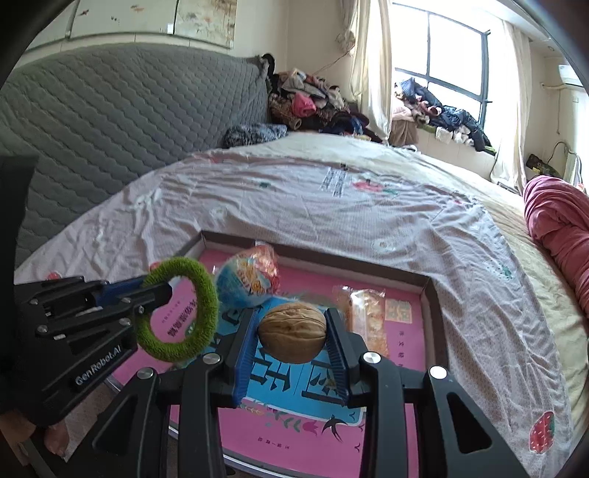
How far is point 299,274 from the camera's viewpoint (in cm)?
27.1

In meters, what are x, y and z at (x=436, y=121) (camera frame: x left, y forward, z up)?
(-1.585, 1.779, 1.493)

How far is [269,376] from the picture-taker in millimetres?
174

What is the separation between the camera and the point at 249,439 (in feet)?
0.422

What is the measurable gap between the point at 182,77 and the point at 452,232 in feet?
3.511

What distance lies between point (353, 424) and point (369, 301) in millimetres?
116

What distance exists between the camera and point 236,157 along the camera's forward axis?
64.7 centimetres

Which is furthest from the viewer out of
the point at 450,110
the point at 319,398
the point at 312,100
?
the point at 450,110

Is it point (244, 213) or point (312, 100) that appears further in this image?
point (312, 100)

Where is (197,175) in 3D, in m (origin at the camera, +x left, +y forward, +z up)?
(0.251, 0.534, 0.217)

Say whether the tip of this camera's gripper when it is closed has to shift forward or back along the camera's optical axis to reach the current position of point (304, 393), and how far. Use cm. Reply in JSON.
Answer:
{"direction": "forward", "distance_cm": 3.4}

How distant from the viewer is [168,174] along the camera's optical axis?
546 mm

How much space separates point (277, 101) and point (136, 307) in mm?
1690

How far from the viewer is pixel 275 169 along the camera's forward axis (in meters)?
0.568

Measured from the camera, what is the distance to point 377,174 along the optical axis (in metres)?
0.599

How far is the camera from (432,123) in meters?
1.804

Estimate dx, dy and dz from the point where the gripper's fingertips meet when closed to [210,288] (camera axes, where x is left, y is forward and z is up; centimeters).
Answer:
(6.2, 2.9, 1.3)

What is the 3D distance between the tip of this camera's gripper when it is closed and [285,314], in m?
0.024

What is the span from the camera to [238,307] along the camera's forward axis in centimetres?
21.4

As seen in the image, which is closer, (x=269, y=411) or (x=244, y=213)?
(x=269, y=411)

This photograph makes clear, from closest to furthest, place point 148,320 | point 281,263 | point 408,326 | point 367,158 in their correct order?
point 148,320 → point 408,326 → point 281,263 → point 367,158

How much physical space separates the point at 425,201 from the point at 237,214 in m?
0.438

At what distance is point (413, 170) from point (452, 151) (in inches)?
74.43

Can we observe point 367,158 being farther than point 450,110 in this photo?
No

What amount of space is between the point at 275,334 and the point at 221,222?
28.9 centimetres

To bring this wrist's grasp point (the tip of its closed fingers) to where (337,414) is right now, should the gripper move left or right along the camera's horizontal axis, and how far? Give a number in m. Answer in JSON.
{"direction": "right", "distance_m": 0.035}

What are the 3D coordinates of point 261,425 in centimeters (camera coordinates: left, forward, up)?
(2.4, 13.9, -13.1)
